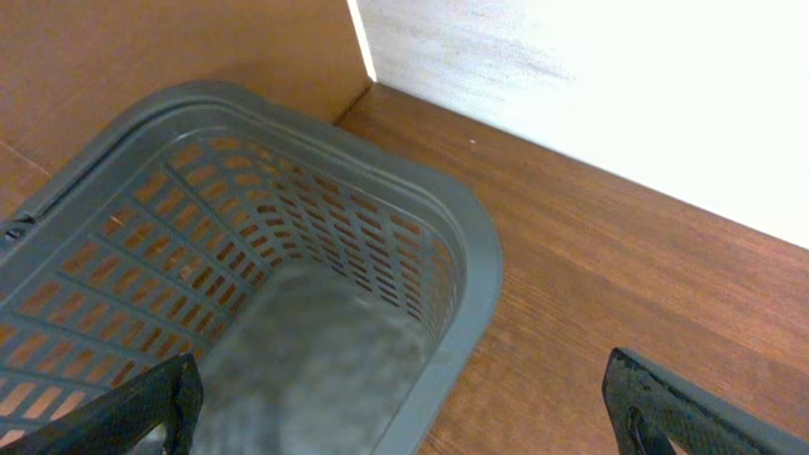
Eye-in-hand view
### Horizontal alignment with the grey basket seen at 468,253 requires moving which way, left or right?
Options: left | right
right

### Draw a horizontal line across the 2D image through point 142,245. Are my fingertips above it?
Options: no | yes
no

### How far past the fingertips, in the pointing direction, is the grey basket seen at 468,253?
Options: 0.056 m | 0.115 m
0.115 m

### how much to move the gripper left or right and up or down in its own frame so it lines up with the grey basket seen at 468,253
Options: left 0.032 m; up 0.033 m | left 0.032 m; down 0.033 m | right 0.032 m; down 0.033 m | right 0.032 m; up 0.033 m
right 0.032 m; down 0.033 m

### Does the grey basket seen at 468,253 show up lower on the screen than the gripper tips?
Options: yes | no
no

